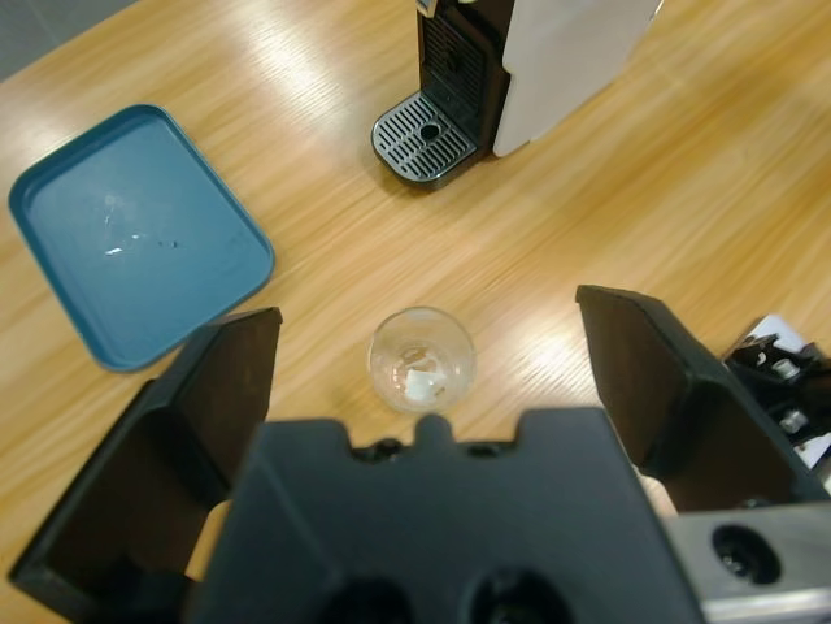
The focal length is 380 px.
Side to side, the width of the drip tray located at (417, 139) is about 8.6 centimeters.
In the real scene, the blue tray located at (146, 246) and the drip tray located at (417, 139) are separated by 26.7 centimeters, point to point.
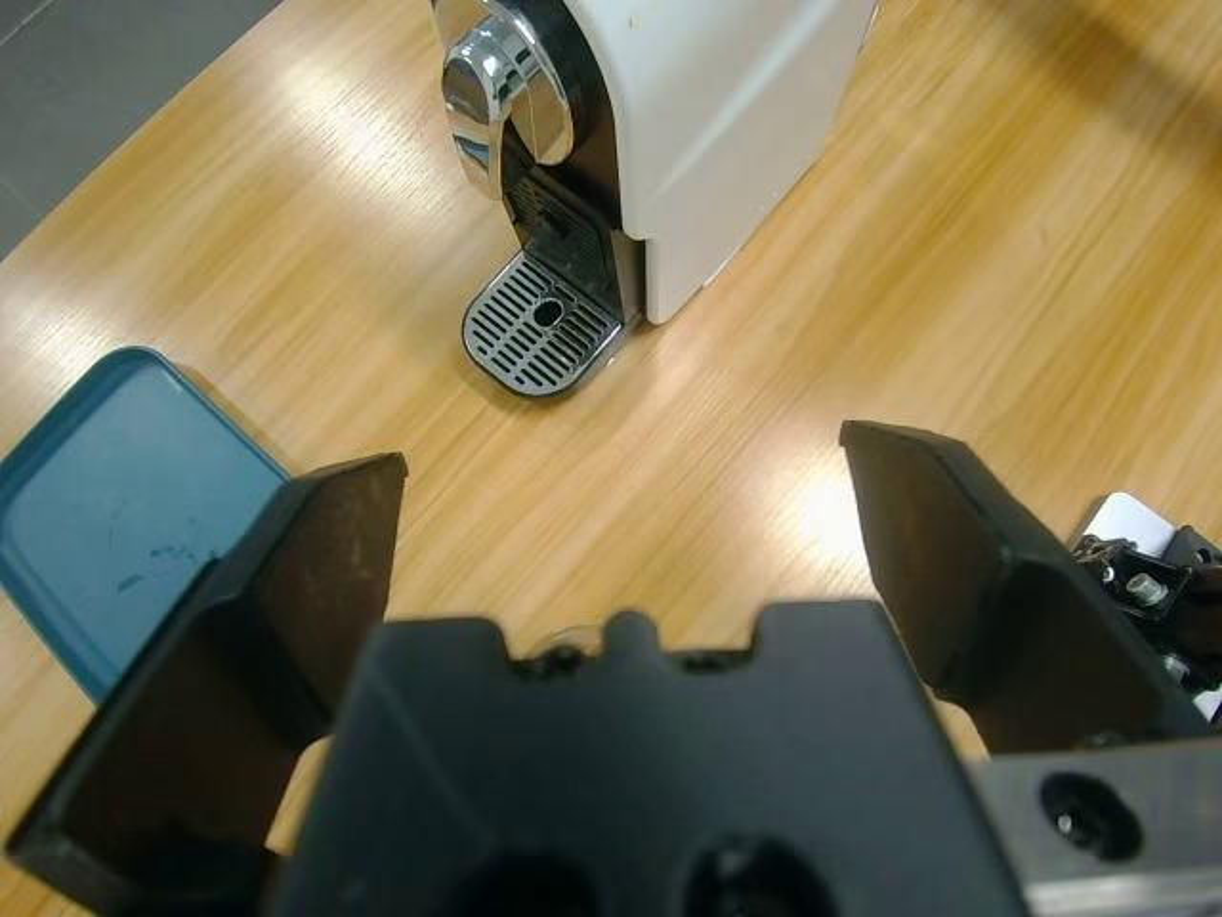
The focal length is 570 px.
In the real scene, the silver lever located at (499, 75) and the blue tray located at (134, 486) are separated by 34.7 centimeters, point to point.
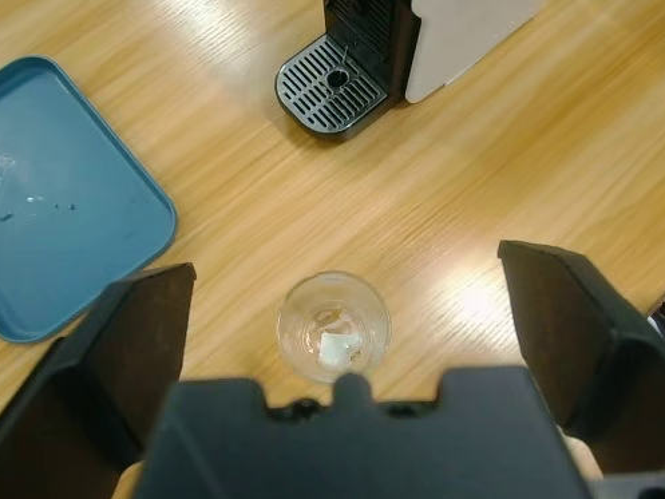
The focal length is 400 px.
In the real scene, the drip tray located at (325, 90) and the blue tray located at (39, 208) are separated by 26.8 centimeters, point to point.
